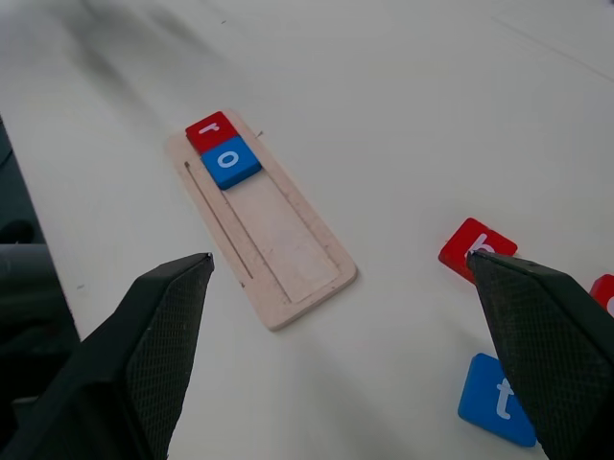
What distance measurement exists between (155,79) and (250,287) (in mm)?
211

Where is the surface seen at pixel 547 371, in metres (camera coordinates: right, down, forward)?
(0.046, 0.027, 0.070)

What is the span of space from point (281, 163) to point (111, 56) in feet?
0.696

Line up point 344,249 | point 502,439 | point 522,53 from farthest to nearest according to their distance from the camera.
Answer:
point 522,53 > point 344,249 > point 502,439

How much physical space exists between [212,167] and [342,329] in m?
0.135

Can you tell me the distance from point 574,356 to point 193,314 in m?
0.076

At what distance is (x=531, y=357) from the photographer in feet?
0.246

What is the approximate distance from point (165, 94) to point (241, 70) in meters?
0.064

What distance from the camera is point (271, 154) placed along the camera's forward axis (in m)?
0.259

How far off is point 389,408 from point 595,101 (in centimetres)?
24.5

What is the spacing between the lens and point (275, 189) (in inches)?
9.59

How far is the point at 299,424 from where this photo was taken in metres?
0.170

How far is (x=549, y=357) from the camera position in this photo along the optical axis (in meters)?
0.070

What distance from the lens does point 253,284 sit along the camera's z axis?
21.2 cm

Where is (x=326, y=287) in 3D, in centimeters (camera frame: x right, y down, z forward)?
(1.4, 3.1, 20.4)

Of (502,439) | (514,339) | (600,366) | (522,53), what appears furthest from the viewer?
(522,53)

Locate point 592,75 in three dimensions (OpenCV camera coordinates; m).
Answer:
(0.204, -0.109, 0.261)

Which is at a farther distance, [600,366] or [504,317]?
[504,317]

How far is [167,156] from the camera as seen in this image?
0.268 m

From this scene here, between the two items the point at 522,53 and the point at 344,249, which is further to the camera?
the point at 522,53

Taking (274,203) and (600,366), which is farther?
(274,203)

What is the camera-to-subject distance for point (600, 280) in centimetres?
18.8

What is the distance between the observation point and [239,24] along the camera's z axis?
13.47 inches
